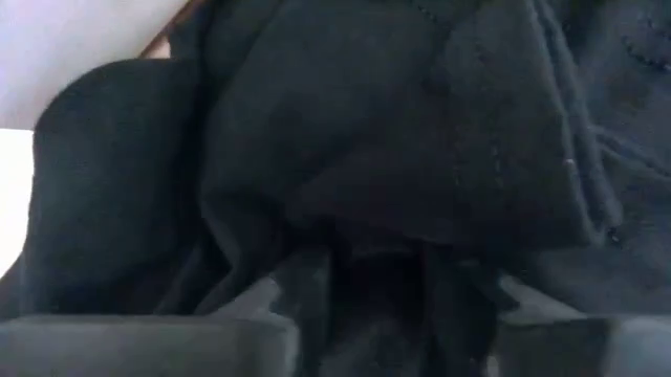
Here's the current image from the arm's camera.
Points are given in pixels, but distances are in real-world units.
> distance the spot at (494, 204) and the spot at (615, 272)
3.9 cm.
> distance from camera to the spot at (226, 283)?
9.8 cm.
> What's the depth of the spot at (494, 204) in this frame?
8.1 cm.
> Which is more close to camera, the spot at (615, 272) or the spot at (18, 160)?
The spot at (615, 272).
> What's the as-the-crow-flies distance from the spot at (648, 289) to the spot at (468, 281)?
5.5 cm.
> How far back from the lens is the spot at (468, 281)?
7.1 cm.
